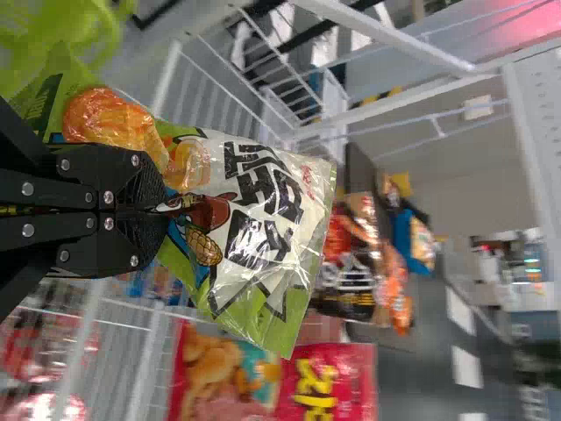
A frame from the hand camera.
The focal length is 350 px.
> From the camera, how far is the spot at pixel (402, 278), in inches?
56.2
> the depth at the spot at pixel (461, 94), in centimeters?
173.4
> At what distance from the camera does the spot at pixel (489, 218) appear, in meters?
1.960
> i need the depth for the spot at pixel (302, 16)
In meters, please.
2.952
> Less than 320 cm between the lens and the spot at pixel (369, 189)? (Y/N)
Y.
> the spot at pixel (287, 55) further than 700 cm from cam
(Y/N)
N.
